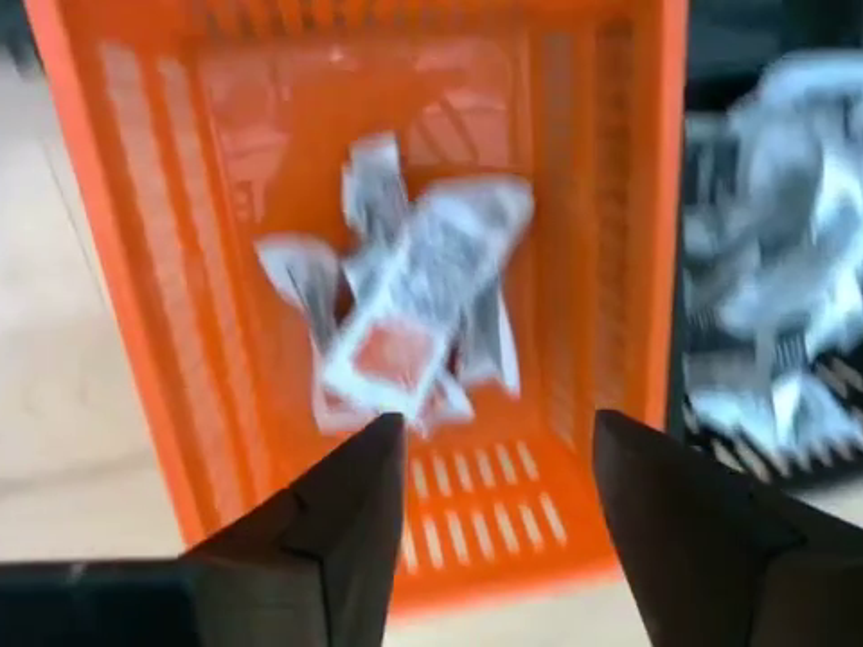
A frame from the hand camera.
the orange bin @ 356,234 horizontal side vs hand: left
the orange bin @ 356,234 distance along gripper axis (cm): 5.8
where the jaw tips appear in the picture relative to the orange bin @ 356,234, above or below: below
